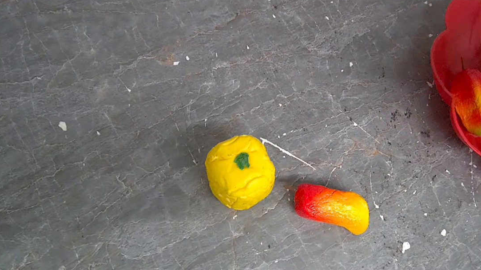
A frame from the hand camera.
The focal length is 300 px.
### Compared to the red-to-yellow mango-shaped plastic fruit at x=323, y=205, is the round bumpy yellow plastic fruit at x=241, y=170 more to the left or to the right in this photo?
left

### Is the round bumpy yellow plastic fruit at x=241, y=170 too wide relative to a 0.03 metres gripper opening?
yes

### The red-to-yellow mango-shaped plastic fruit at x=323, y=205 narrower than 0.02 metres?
no

